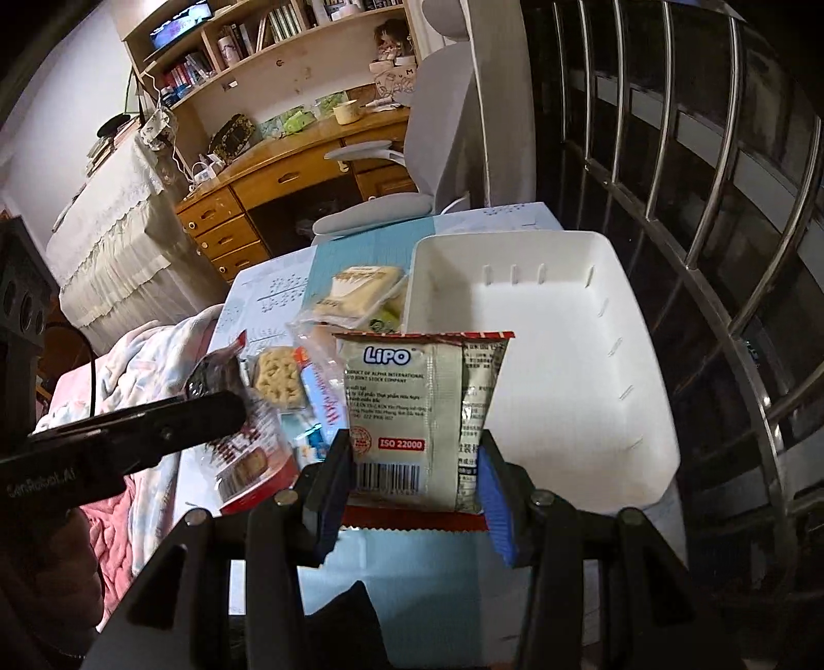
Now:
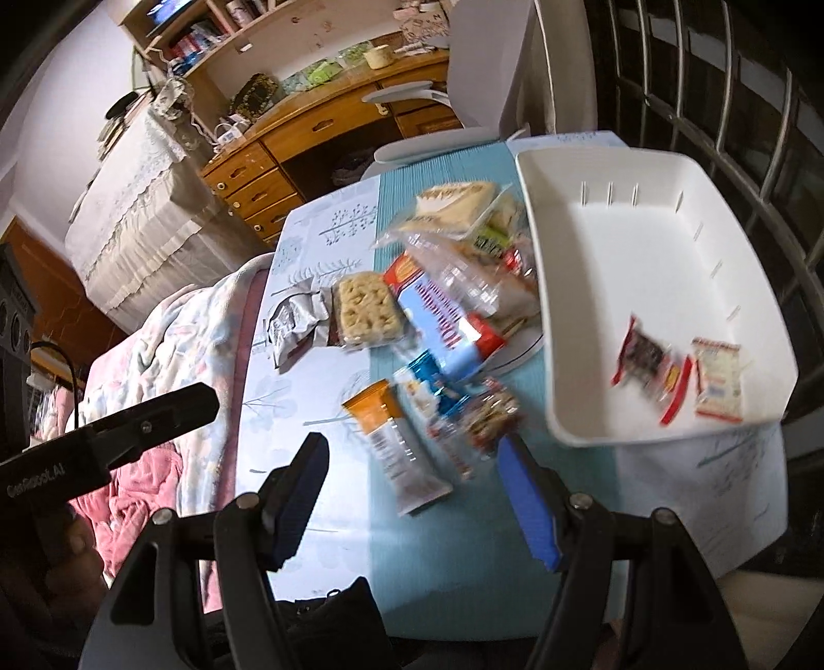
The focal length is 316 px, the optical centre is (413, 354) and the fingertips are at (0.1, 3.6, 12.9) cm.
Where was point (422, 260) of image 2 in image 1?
[309, 353]
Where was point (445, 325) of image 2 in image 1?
[328, 404]
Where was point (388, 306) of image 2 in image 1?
[295, 380]
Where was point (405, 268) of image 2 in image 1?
[304, 352]
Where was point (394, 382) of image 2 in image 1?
[295, 444]
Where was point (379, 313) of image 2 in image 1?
[286, 385]
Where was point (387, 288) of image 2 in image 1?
[295, 363]
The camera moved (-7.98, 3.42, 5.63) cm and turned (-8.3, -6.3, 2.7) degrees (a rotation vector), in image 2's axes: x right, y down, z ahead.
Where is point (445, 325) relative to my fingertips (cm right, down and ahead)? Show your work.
Match in image 1: (328, 404)
Lens distortion: small
Corrected for the turn = (328, 404) rotated by (8.3, 6.3, -2.7) degrees = (366, 360)
Parallax in x = 366 - 445 = -79 px
Pixels from centre = 366 - 413 = -47 px
Depth = (focal length × move right - pixels from centre × move ahead) / parallax = (316 × (-7.98) - (-47) × 5.63) / (-79) = (-2521.68 - (-264.61)) / (-79) = -2257.07 / (-79) = 28.6 cm
Right of the camera = (x - centre x) × depth / focal length = (445 - 413) × 28.6 / 316 = 2.9 cm
Down from the camera = (y - centre y) × depth / focal length = (325 - 354) × 28.6 / 316 = -2.6 cm
Offset = (right, down, depth) - fingertips = (2.9, -2.6, 28.6) - (0.1, 3.6, 12.9) = (2.8, -6.2, 15.7) cm
Would closing now pinch that exact spot? no
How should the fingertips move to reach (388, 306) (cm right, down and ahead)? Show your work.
Match in image 1: (295, 380)
Lens distortion: too large to triangulate
Depth ≈ 33.9 cm
Right of the camera = (x - centre x) × depth / focal length = (388 - 413) × 33.9 / 316 = -2.7 cm
Down from the camera = (y - centre y) × depth / focal length = (306 - 354) × 33.9 / 316 = -5.1 cm
Offset = (right, down, depth) - fingertips = (-2.7, -5.1, 33.9) - (0.1, 3.6, 12.9) = (-2.8, -8.7, 21.0) cm
Would closing now pinch that exact spot? no
